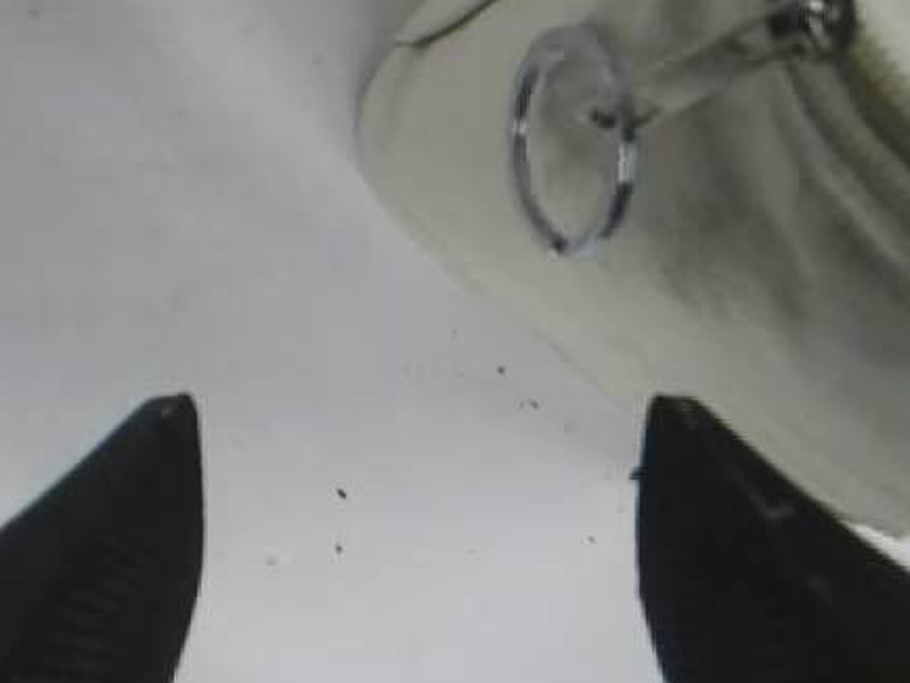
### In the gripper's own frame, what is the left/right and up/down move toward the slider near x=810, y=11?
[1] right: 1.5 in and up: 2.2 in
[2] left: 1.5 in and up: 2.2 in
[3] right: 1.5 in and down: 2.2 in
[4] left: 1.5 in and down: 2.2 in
[1] right: 1.5 in and up: 2.2 in

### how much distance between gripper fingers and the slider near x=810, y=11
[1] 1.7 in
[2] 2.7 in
[2] 2.7 in

